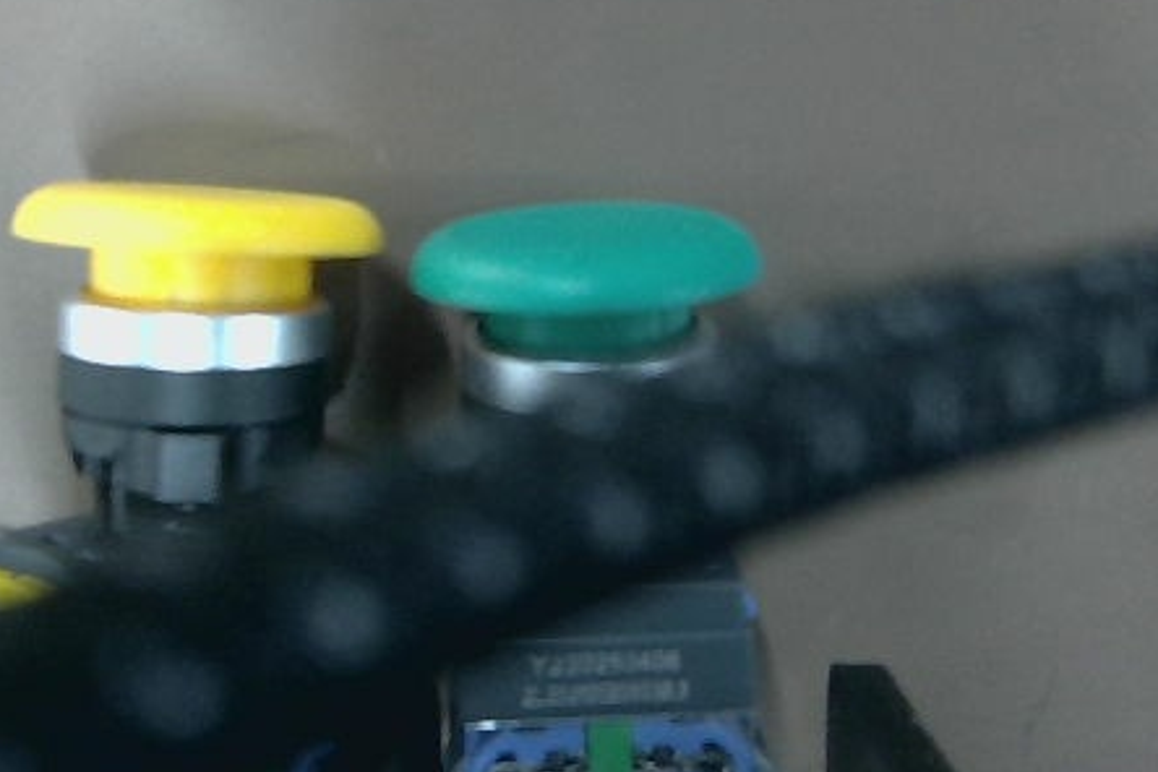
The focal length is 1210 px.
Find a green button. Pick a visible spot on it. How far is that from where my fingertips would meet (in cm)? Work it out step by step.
Where the fingertips would meet: at (617, 733), depth ≈ 16.0 cm
Green button: at (564, 280), depth ≈ 12.9 cm
Forward = object depth − fingertip depth = 12.9 − 16.0 = -3.1 cm
Right of the fingertips ≈ -0.8 cm
Down from the fingertips ≈ -6.0 cm
Straight-line distance = √(forward² + right² + down²) = √((-3.1)² + (-0.8)² + (-6.0)²) = 6.8 cm
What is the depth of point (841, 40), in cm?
15.2
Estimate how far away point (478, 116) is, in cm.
15.3
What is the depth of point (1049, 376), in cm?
15.8
